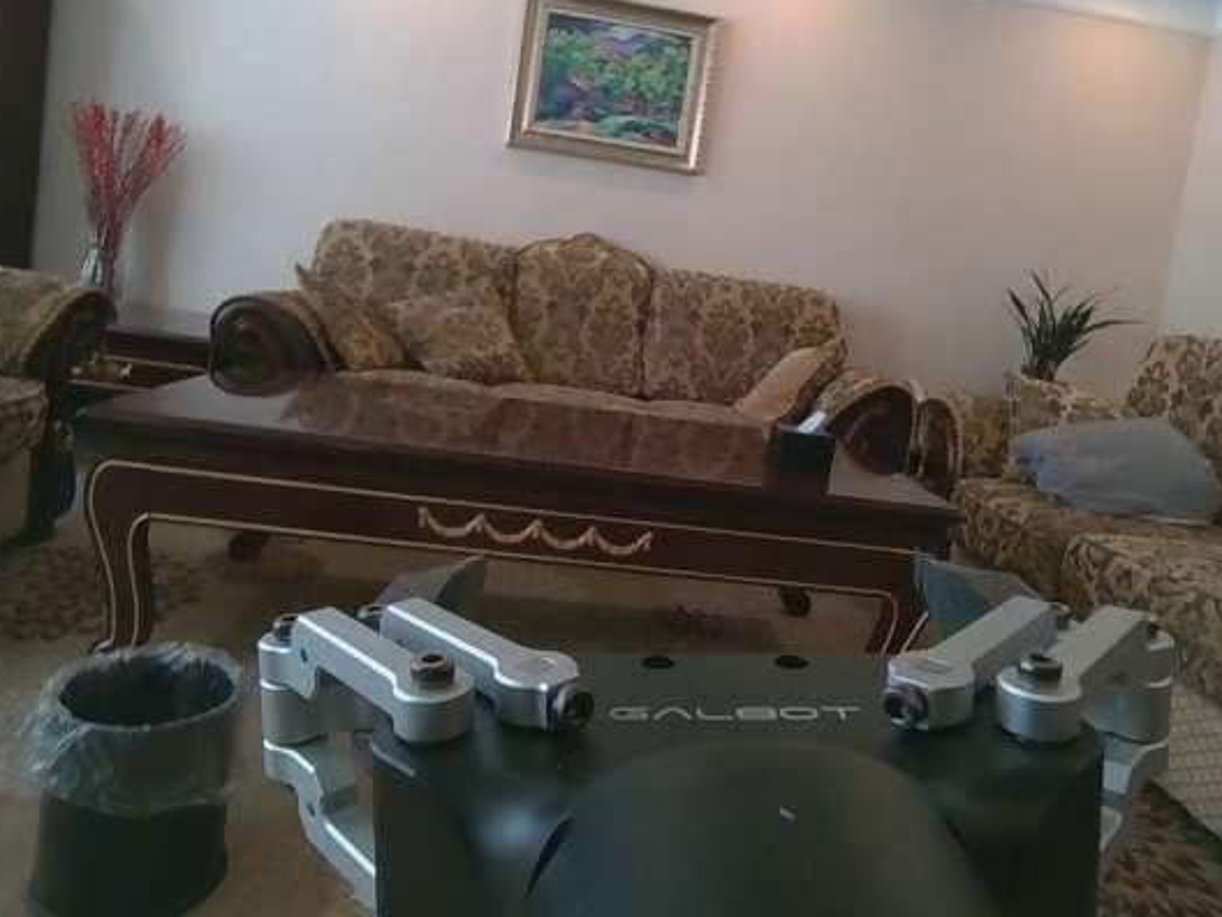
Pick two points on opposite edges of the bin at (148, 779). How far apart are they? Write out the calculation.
True size ≈ 21.3 cm
Edges: (37, 778), (229, 781)
Apparent size = √((229 - 37)² + (781 - 778)²) = 192 px
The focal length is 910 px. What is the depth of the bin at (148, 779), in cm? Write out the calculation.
Depth = focal length · true size / apparent size = 910 · 21.3 / 192 = 101.0 cm
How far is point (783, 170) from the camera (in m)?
3.810
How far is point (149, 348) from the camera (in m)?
2.817
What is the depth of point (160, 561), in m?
2.272
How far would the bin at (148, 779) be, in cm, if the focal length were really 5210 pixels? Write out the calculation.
Depth = focal length · true size / apparent size = 5210 · 21.3 / 192 = 578.0 cm
